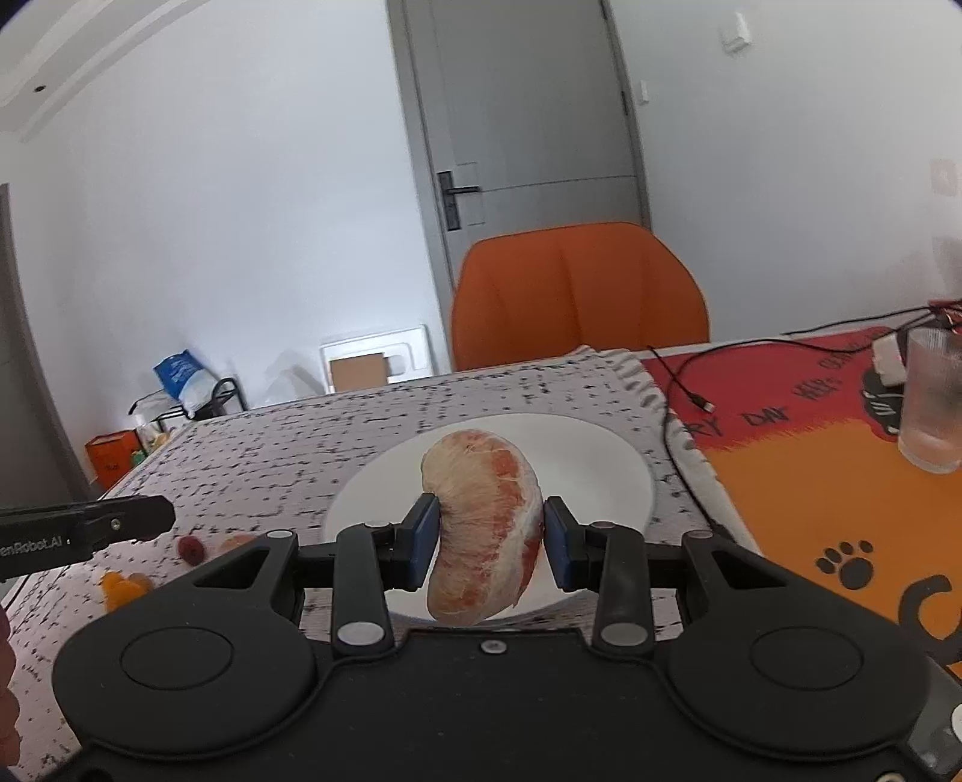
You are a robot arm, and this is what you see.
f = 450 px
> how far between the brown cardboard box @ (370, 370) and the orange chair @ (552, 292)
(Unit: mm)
Approximately 1169 mm.
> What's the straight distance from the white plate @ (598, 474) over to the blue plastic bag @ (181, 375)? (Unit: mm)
Approximately 2041 mm.
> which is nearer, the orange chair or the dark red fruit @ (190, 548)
The dark red fruit.
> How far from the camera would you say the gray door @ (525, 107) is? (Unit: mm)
Approximately 1477 mm.
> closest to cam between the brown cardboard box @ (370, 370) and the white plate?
The white plate.
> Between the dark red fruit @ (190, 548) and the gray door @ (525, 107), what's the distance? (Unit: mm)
Approximately 1760 mm.
